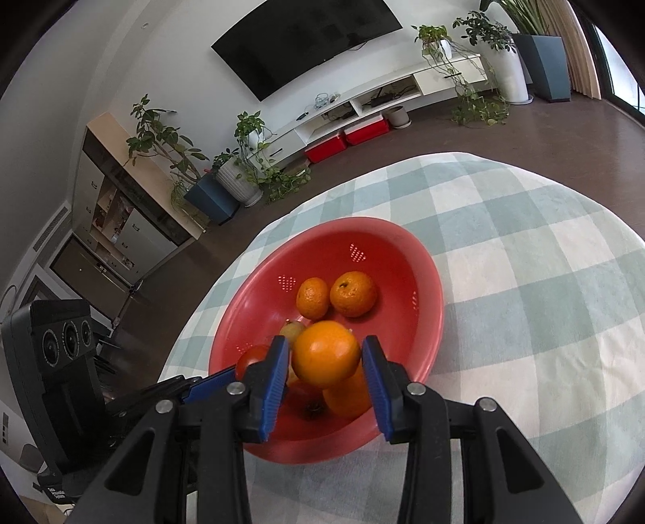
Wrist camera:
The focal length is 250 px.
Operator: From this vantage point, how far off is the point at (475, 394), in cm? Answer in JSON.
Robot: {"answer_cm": 12.2}
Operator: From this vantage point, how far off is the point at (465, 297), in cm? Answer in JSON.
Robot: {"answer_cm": 16.5}
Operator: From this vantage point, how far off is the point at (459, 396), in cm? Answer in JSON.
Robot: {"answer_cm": 12.7}
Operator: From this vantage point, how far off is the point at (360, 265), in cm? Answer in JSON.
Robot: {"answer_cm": 22.0}
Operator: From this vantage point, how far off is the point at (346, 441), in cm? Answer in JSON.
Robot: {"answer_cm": 10.0}
